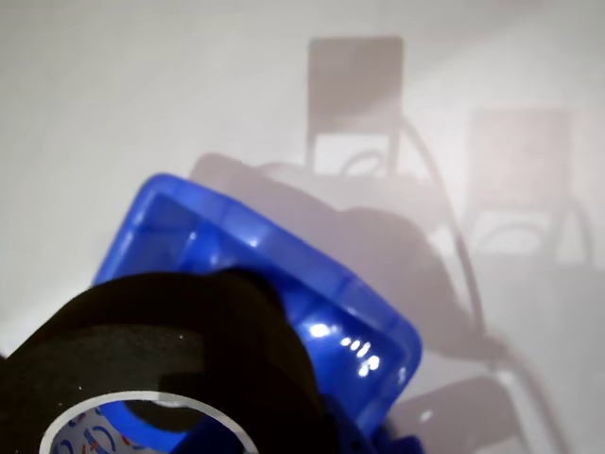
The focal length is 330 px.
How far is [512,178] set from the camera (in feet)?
0.516

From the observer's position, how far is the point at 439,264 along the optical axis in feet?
0.544

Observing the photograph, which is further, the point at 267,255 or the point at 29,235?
the point at 29,235

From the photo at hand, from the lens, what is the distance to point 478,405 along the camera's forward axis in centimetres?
16.7

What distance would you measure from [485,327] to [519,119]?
10.2 cm

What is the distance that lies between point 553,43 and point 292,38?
0.407 ft

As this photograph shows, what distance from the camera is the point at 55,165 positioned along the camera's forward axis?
0.201 meters

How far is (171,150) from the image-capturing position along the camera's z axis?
18.7cm

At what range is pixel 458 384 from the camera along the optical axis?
0.169 meters

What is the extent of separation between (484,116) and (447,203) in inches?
1.74

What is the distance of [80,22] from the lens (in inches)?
7.53

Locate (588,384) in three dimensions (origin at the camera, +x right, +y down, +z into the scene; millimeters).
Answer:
(141, 75, 158)

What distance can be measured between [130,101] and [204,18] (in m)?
0.062

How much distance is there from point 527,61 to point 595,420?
179 mm

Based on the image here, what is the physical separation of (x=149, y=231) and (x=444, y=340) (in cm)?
15.3

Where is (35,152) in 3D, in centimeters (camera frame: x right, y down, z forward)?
(-16.5, -4.9, 20.3)

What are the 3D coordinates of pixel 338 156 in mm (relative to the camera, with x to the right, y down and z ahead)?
(20, -39, 171)

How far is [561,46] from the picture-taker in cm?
15.0

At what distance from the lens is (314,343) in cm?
17.8

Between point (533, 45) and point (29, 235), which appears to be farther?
point (29, 235)

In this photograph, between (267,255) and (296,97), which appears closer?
(267,255)
